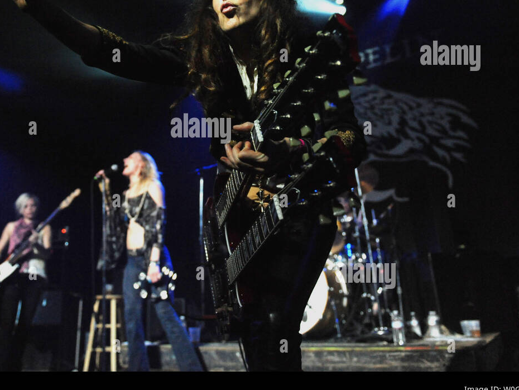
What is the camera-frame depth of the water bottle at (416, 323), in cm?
646.9
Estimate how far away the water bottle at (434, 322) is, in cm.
631.2
